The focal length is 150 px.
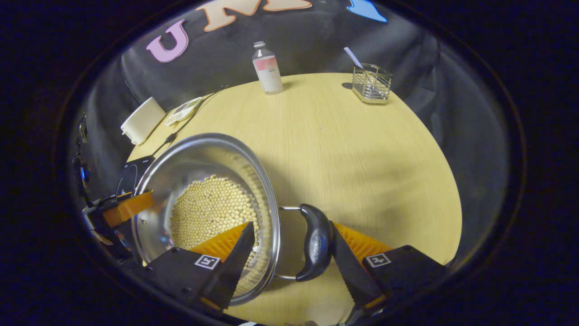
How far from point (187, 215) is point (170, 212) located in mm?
50

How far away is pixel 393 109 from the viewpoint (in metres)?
0.270

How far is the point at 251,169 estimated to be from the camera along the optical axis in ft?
0.532

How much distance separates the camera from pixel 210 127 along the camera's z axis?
13.30 inches

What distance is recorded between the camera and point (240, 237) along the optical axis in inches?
4.22

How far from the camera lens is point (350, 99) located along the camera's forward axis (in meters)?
0.308

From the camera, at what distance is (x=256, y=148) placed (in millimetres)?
262

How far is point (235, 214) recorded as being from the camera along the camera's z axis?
197 millimetres

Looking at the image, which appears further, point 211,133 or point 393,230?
point 211,133

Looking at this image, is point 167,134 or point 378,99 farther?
point 167,134

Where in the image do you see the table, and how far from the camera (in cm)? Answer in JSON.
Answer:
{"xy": [352, 154], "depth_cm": 22.1}

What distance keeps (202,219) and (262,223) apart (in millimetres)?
111

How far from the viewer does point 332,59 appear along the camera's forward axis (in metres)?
0.386

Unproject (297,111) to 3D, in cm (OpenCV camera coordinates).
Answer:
(1.8, -14.1, 30.6)

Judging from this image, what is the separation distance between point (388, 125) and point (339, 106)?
12.3cm

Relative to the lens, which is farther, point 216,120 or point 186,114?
point 186,114

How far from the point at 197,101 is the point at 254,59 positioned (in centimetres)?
33.5

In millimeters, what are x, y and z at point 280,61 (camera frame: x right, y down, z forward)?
(-35, -443, 408)
